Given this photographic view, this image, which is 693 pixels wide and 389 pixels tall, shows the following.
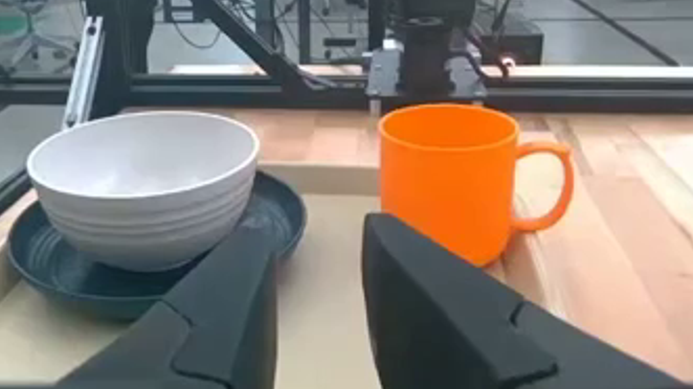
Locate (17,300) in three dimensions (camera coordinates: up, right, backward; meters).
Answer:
(-0.069, -0.213, -0.418)

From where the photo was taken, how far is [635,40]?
436.8 cm

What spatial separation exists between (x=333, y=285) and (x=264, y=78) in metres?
0.439

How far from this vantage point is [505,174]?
0.427m

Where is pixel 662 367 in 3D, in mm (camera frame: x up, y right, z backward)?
(-89, 162, -378)

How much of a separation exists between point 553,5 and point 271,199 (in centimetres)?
522.0

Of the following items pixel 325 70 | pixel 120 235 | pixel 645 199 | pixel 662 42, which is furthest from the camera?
pixel 662 42

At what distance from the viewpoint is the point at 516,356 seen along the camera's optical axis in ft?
0.212

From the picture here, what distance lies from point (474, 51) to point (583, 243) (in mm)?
368

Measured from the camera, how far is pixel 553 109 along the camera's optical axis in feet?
2.496

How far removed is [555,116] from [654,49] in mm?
3892

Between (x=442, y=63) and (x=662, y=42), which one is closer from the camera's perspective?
(x=442, y=63)

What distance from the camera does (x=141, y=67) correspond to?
0.819m

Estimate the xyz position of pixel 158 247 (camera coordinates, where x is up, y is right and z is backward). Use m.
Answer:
(-0.032, -0.115, -0.400)

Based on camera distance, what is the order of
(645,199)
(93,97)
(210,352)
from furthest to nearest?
(93,97), (645,199), (210,352)

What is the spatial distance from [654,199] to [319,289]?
11.48 inches

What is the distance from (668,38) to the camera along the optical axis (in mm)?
4420

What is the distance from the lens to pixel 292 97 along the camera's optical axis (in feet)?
2.589

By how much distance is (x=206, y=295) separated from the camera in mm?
75

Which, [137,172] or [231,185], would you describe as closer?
[231,185]

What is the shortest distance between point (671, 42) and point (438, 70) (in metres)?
4.097

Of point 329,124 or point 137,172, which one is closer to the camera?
point 137,172

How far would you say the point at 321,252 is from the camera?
0.477m
